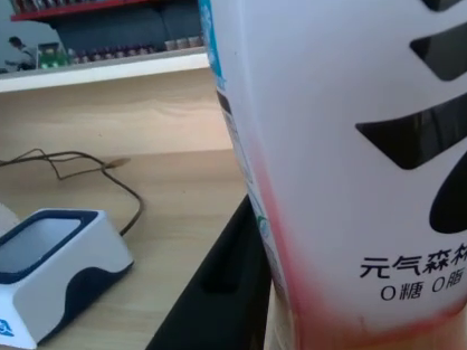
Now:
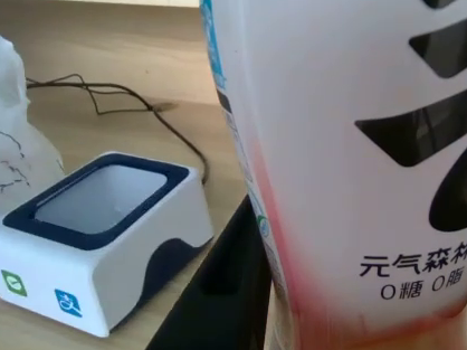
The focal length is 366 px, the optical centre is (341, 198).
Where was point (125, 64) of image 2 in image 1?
[80, 132]
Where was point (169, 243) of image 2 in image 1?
[85, 271]
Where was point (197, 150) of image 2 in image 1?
[137, 195]
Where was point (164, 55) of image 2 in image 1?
[110, 119]
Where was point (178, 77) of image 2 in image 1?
[125, 136]
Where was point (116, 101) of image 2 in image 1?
[74, 165]
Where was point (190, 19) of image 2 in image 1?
[124, 85]
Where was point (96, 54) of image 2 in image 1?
[54, 128]
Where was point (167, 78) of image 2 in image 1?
[117, 138]
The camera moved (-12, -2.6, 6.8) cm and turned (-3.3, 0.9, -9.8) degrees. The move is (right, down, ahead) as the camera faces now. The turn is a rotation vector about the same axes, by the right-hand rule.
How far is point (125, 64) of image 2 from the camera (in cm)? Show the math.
Match in image 1: (80, 132)
Lens distortion: small
Corrected for the turn = (80, 132) rotated by (3.3, -0.9, 9.8) degrees = (84, 64)
Parallax in x = 84 - 125 = -41 px
Pixels from centre = 84 - 341 = -257 px
Depth = (focal length · move right - pixels from centre · move ahead) / parallax = (366 · (-12) - (-257) · 6.8) / (-41) = (-4392 - (-1747.6)) / (-41) = -2644.4 / (-41) = 64.5 cm
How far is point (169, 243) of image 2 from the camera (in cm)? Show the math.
Match in image 1: (85, 271)
Lens distortion: small
Corrected for the turn = (85, 271) rotated by (3.3, -0.9, 9.8) degrees = (71, 205)
Parallax in x = 71 - 169 = -98 px
Pixels from centre = 71 - 341 = -270 px
Depth = (focal length · move right - pixels from centre · move ahead) / parallax = (366 · (-12) - (-270) · 6.8) / (-98) = (-4392 - (-1836)) / (-98) = -2556 / (-98) = 26.1 cm
